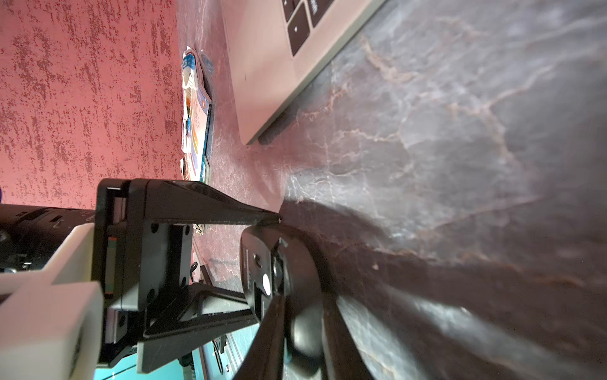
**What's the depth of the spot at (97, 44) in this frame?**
The z-distance from the camera to the spot at (97, 44) is 51.5 cm.

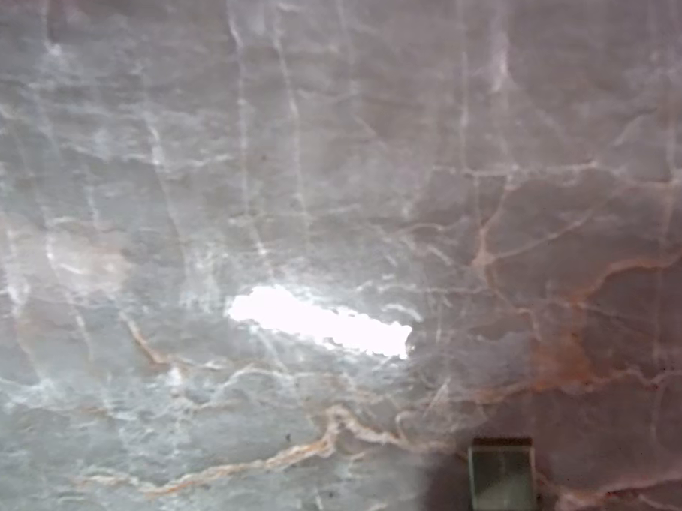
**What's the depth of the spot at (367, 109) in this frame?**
The z-distance from the camera to the spot at (367, 109) is 8.9 cm.

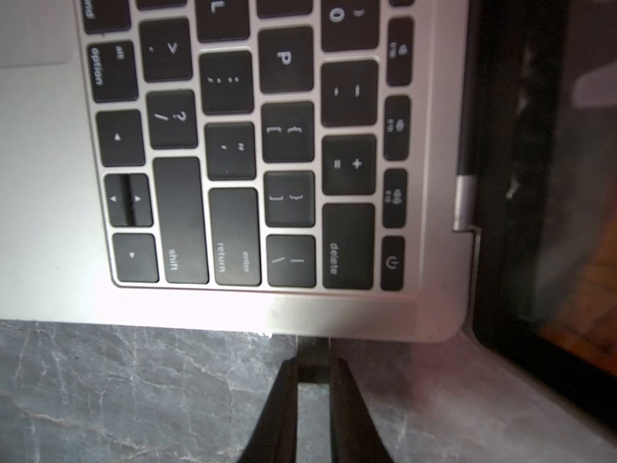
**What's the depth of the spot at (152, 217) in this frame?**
The z-distance from the camera to the spot at (152, 217) is 8.9 cm.

